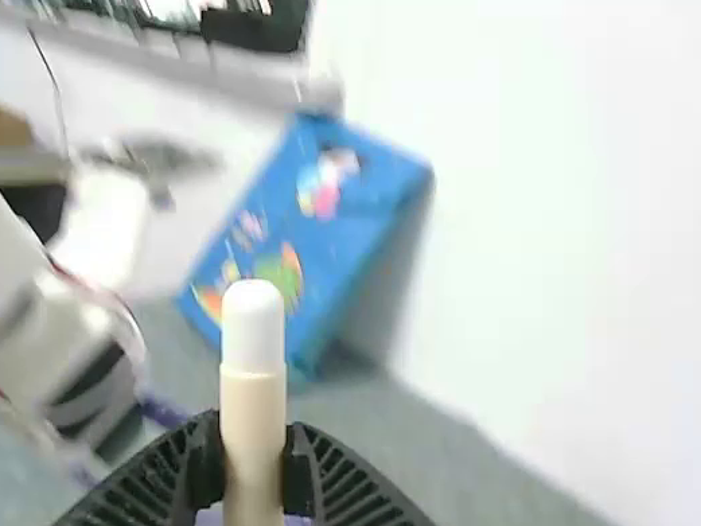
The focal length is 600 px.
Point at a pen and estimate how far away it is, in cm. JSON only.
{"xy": [253, 385], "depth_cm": 12.3}
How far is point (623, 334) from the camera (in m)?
0.463
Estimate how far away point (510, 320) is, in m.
0.535
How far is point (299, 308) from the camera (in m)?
0.589
